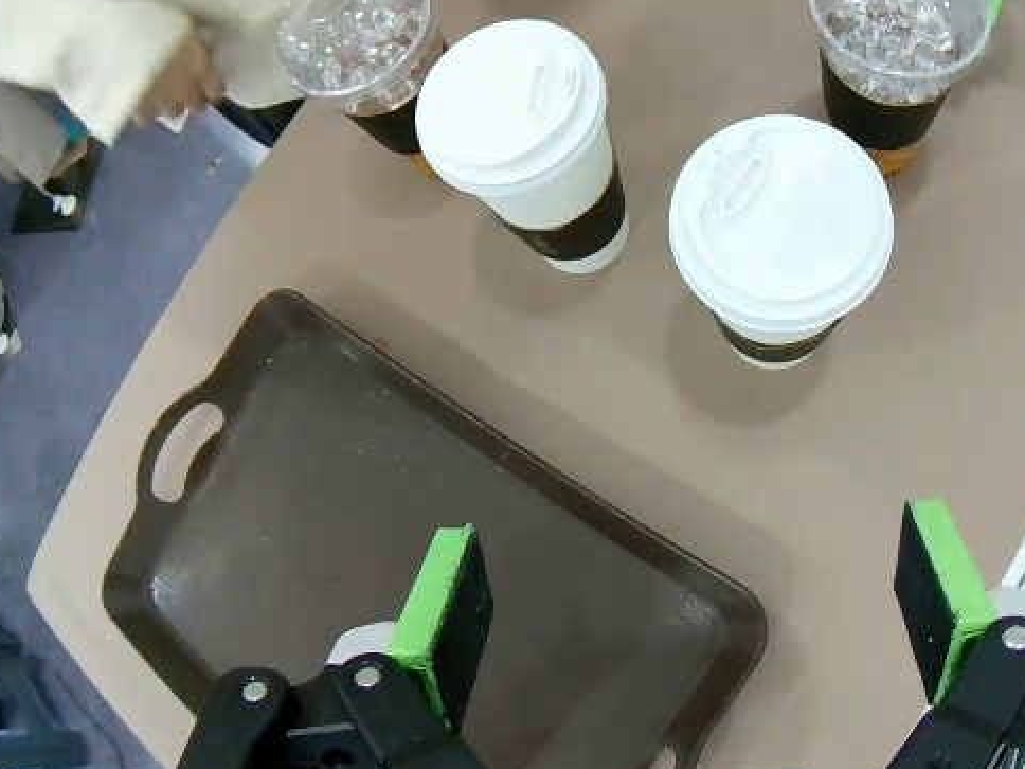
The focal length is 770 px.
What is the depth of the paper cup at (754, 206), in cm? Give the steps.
Actual span ≈ 8.9 cm
Opposite edges: (697, 149), (855, 306)
Apparent span = sqrt((855 - 697)^2 + (306 - 149)^2) = 223 px
Distance from the camera = focal length * actual span / apparent span = 770 * 8.9 / 223 = 30.7 cm
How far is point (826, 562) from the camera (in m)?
0.399
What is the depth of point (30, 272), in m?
1.807
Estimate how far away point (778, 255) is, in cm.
28.7
